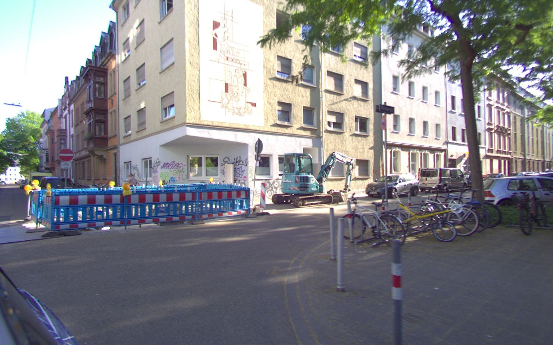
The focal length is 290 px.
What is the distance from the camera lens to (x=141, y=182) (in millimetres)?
18437

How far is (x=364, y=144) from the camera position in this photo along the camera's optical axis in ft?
72.0

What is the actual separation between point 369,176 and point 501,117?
3351 centimetres

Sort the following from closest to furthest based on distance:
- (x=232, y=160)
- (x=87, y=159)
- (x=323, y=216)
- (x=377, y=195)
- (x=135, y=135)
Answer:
1. (x=323, y=216)
2. (x=232, y=160)
3. (x=377, y=195)
4. (x=135, y=135)
5. (x=87, y=159)

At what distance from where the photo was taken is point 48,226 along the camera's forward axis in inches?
306

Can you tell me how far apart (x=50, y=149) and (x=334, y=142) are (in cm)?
6567

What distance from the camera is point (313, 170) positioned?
14.8 metres

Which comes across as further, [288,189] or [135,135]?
[135,135]

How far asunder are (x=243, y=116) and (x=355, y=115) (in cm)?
980

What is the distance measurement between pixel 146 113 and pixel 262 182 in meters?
8.56

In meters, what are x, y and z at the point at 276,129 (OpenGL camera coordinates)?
(0.22, 2.42, -16.89)

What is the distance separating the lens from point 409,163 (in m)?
25.7

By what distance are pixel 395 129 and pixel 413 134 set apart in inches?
97.5

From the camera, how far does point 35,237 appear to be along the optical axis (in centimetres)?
806

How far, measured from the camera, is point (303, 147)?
59.7 feet

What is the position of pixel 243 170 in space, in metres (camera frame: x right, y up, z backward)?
(-1.59, 0.08, -15.69)

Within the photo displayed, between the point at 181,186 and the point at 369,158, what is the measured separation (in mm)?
14146

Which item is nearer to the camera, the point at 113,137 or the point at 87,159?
the point at 113,137

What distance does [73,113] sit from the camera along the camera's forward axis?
38596mm

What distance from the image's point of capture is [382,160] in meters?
23.3

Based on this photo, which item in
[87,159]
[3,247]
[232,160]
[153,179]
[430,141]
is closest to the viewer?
[3,247]

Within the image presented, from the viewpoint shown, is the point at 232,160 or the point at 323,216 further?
the point at 232,160

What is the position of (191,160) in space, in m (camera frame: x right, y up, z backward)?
(-4.48, 0.61, -15.98)
